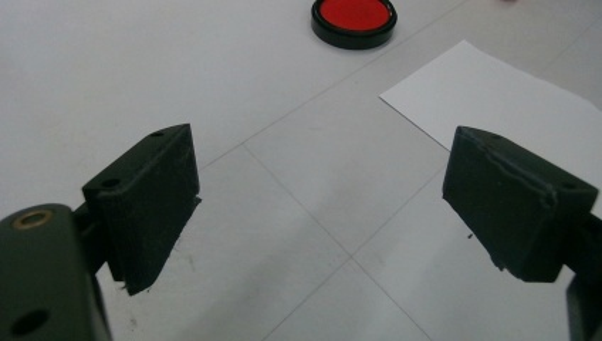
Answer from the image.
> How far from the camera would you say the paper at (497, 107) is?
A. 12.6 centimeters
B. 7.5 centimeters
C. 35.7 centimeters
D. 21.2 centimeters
D. 21.2 centimeters
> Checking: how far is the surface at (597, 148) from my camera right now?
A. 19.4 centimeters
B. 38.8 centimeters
A. 19.4 centimeters
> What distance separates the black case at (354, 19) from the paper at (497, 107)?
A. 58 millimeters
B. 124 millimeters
B. 124 millimeters
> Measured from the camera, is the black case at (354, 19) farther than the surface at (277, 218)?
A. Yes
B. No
A. Yes
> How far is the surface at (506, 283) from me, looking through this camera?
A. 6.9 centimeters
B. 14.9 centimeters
B. 14.9 centimeters
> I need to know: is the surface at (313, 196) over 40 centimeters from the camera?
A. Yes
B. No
B. No
